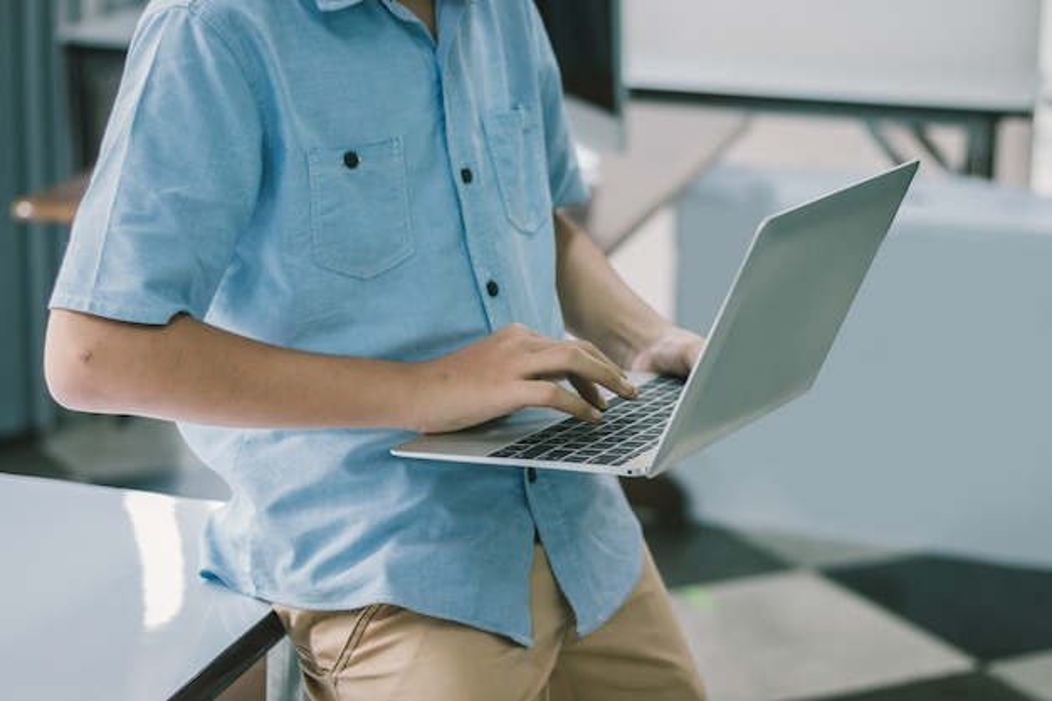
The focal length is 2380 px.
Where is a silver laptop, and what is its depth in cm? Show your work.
Position in the image: (730, 362)
Endpoints: (422, 458), (916, 165)
Size in the image = sqrt((916 - 422)^2 + (458 - 165)^2) = 574 px
Real size ≈ 42.8 cm
Depth = focal length * real size / size in the image = 2380 * 42.8 / 574 = 177.5 cm
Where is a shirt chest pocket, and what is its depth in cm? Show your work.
Position in the image: (360, 209)
Endpoints: (357, 147), (362, 278)
Size in the image = sqrt((362 - 357)^2 + (278 - 147)^2) = 131 px
Real size ≈ 9.9 cm
Depth = focal length * real size / size in the image = 2380 * 9.9 / 131 = 179.9 cm
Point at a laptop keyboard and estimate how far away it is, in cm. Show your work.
Position in the image: (607, 434)
Endpoints: (491, 456), (678, 399)
Size in the image = sqrt((678 - 491)^2 + (456 - 399)^2) = 195 px
Real size ≈ 14.9 cm
Depth = focal length * real size / size in the image = 2380 * 14.9 / 195 = 181.9 cm
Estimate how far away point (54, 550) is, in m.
1.908
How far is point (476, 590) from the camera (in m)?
1.819
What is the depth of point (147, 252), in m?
1.695
